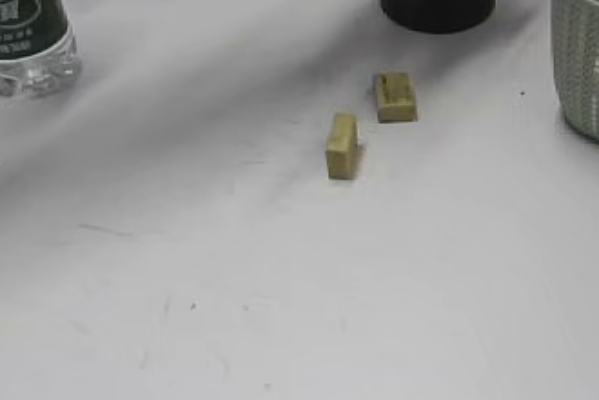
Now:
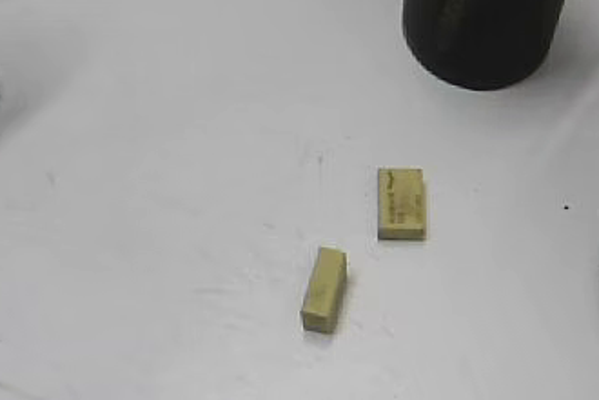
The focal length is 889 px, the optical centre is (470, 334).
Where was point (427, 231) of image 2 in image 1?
[417, 114]
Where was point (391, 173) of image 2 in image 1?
[383, 76]
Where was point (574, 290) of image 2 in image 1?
[537, 140]
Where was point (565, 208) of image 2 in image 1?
[521, 93]
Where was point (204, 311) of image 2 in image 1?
[248, 174]
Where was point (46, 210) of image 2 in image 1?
[121, 126]
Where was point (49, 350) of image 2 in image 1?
[131, 204]
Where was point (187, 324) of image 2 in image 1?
[237, 182]
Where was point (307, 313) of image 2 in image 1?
[330, 151]
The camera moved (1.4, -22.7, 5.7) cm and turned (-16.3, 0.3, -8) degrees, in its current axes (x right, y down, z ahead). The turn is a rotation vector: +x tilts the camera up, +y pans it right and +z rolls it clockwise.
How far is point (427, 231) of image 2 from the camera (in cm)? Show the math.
In image 1: (417, 114)
Lens distortion: small
Corrected for the turn = (417, 114) rotated by (16.3, -0.3, 8) degrees = (460, -189)
Parallax in y = -189 - 231 = -420 px
Pixels from centre = -189 - 334 = -523 px
Depth = (focal length × move down - pixels from centre × move ahead) / parallax = (889 × (-22.7) - (-523) × 5.7) / (-420) = (-20180.3 - (-2981.1)) / (-420) = -17199.2 / (-420) = 41.0 cm
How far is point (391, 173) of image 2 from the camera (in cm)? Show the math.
In image 1: (383, 76)
Lens distortion: small
Corrected for the turn = (383, 76) rotated by (16.3, -0.3, 8) degrees = (427, -243)
Parallax in y = -243 - 173 = -416 px
Pixels from centre = -243 - 334 = -577 px
Depth = (focal length × move down - pixels from centre × move ahead) / parallax = (889 × (-22.7) - (-577) × 5.7) / (-416) = (-20180.3 - (-3288.9)) / (-416) = -16891.4 / (-416) = 40.6 cm
